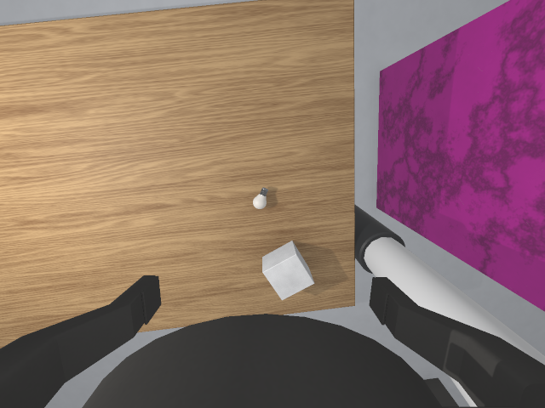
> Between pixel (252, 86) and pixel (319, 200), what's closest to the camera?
pixel (252, 86)
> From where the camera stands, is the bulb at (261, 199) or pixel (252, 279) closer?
bulb at (261, 199)
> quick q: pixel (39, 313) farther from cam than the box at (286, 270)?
yes
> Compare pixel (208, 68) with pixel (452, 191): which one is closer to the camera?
pixel (208, 68)
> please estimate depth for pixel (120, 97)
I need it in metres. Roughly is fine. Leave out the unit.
0.36
